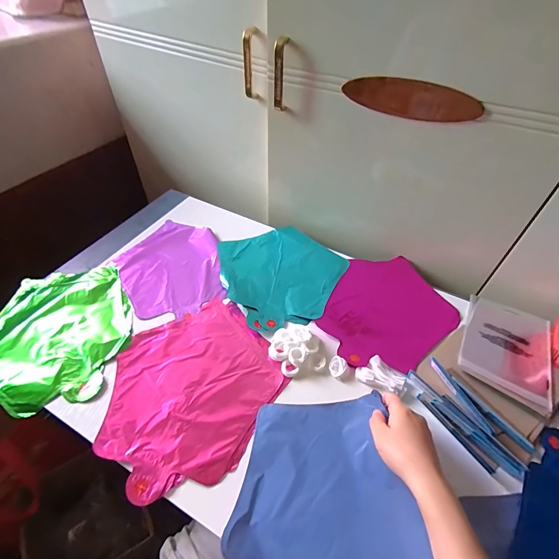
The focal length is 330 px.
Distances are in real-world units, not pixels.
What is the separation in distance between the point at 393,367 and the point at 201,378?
285mm

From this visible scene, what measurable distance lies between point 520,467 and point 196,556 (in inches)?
16.99

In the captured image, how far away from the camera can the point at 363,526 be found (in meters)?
0.361

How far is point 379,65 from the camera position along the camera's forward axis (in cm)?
109.7

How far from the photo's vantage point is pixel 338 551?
347 mm

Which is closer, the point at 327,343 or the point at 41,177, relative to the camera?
the point at 327,343

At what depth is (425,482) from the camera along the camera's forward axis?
32.6cm

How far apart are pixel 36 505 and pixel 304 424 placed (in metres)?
0.784

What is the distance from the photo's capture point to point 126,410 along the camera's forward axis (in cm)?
43.9

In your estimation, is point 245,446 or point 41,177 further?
point 41,177

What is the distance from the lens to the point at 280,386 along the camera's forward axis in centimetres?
47.0

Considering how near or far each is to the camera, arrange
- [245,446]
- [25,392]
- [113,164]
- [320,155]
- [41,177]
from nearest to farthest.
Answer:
[245,446] → [25,392] → [320,155] → [41,177] → [113,164]

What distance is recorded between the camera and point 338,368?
1.586ft

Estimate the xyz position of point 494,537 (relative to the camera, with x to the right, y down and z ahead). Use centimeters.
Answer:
(24.2, 29.1, 36.9)

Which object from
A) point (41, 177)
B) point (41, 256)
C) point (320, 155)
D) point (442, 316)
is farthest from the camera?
point (41, 256)

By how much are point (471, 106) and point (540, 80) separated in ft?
2.021

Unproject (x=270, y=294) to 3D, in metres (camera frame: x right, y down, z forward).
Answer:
(-0.016, 0.027, 0.583)

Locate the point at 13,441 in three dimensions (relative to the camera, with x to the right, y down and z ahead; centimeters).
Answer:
(-64.5, 39.3, 79.5)

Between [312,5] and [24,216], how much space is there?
3.017 feet

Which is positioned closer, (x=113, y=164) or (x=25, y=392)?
(x=25, y=392)

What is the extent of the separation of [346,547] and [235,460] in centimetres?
15.2

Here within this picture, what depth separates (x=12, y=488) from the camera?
78.3 cm

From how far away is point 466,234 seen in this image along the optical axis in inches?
25.99
